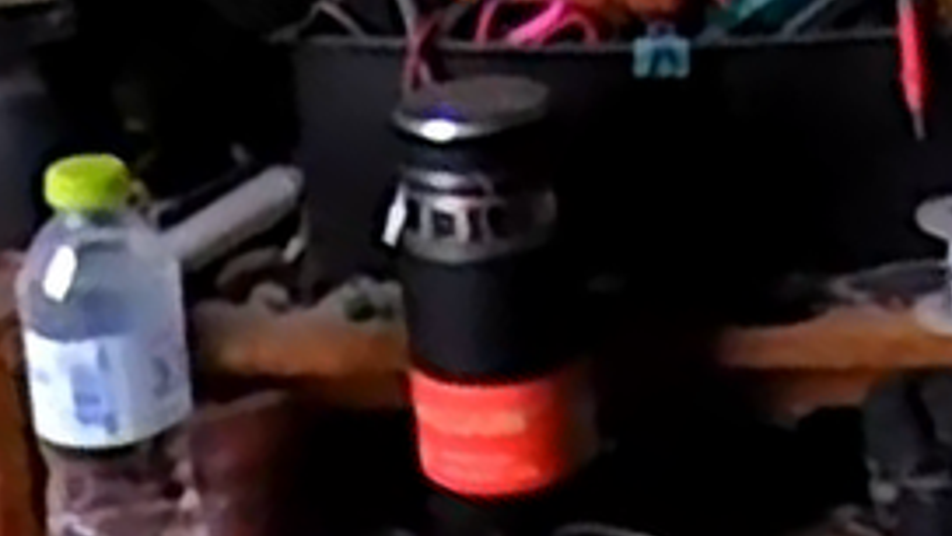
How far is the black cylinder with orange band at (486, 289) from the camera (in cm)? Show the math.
Opposite edges: (451, 78), (514, 499)
True size: about 18.3 cm
Size in pixels = sqrt((514 - 451)^2 + (499 - 78)^2) = 426 px
Focal length: about 2300 px
Depth = focal length * true size / size in pixels = 2300 * 18.3 / 426 = 98.8 cm
